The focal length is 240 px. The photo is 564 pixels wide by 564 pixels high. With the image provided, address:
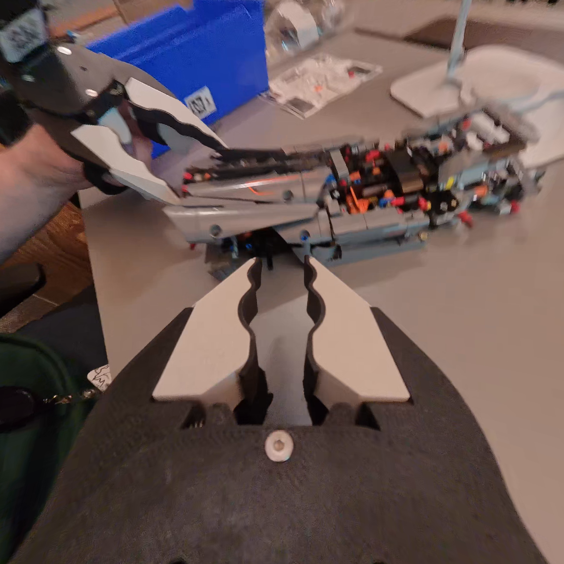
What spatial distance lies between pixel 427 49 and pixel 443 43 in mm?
28

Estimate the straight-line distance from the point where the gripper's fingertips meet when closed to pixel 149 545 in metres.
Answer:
0.130

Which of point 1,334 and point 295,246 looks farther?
point 1,334

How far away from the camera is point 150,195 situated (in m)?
0.217

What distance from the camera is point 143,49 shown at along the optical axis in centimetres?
41.8

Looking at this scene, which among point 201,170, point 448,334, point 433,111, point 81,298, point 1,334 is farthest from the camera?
point 81,298

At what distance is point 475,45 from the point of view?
35.4 cm

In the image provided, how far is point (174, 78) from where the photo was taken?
1.033 ft

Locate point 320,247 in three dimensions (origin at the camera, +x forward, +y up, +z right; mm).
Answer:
(186, 27, 30)

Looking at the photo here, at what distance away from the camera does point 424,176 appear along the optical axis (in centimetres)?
18.8

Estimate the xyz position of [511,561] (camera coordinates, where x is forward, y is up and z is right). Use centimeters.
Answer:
(3.7, -4.3, 3.6)

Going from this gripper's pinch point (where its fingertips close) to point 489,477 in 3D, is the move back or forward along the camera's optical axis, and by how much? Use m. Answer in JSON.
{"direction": "back", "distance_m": 0.104}

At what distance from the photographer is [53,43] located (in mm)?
203

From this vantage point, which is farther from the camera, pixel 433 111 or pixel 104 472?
pixel 433 111

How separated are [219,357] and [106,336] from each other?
205 millimetres

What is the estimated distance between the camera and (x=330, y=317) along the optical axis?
8.9cm

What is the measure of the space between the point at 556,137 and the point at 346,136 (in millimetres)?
203

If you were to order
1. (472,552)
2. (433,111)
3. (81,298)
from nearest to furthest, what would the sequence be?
(472,552) < (433,111) < (81,298)

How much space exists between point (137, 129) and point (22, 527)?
12.98 inches

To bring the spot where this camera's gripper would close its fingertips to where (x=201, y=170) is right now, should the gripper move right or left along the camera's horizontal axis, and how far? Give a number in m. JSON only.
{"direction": "left", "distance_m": 0.064}

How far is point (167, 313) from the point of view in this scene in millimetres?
218

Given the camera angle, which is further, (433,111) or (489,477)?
(433,111)

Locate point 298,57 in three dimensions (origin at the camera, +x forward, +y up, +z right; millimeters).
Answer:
(457, 433, 31)

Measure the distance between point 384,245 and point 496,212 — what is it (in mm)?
104

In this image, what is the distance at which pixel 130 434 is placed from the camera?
0.055 metres

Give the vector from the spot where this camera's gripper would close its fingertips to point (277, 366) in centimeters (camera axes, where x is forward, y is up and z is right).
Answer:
(2.3, -7.7, -0.4)

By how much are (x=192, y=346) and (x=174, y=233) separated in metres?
0.229
